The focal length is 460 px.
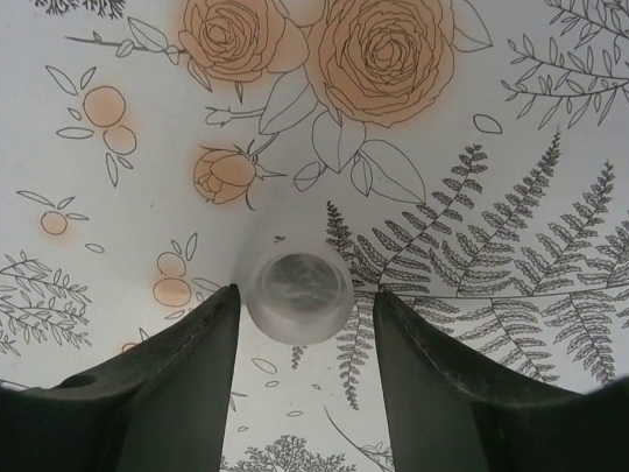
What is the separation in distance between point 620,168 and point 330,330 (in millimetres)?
100

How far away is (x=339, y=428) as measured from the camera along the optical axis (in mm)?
170

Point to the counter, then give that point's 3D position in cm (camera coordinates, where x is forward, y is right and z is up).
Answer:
(542, 103), at (12.7, 6.3, 3.7)

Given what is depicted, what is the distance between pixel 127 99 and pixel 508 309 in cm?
13.4

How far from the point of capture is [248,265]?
0.15m

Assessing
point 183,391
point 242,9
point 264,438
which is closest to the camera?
point 183,391

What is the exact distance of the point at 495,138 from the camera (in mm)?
131

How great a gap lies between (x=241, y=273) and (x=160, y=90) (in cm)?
6.0

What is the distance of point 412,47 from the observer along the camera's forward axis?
0.12 metres

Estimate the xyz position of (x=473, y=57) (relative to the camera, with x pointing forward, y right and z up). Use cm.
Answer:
(12.3, 4.3, 4.8)

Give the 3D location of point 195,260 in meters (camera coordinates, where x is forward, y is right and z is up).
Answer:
(0.147, -0.039, -0.008)

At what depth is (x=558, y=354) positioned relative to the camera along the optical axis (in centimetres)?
15.5

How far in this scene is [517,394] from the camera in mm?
66

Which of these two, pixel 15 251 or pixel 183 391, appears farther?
pixel 15 251

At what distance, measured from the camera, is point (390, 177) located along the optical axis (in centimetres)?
13.6

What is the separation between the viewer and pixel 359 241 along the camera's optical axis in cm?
14.3

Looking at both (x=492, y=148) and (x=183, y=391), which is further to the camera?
(x=492, y=148)
